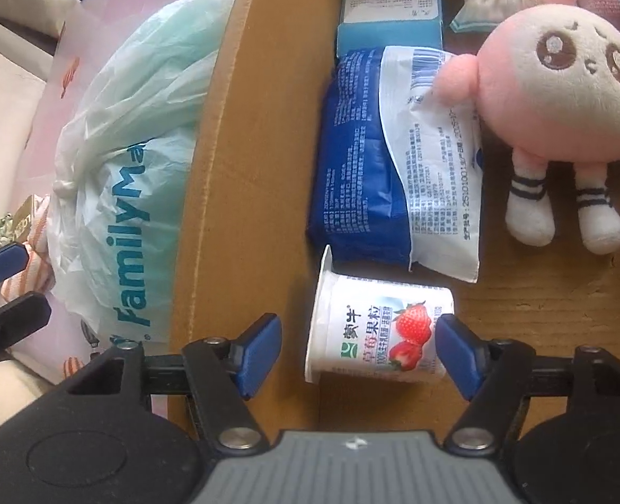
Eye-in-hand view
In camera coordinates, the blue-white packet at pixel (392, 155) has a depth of 185 mm.
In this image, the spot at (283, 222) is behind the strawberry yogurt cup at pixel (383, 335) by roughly 50 mm.
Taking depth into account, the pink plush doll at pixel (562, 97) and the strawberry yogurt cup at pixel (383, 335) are 128 mm apart.
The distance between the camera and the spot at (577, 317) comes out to 178 mm.
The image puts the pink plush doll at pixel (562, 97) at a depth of 138 mm.
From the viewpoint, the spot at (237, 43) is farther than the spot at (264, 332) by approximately 34 mm.
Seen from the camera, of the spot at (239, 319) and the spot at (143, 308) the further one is the spot at (143, 308).
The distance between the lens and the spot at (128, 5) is 410 mm.
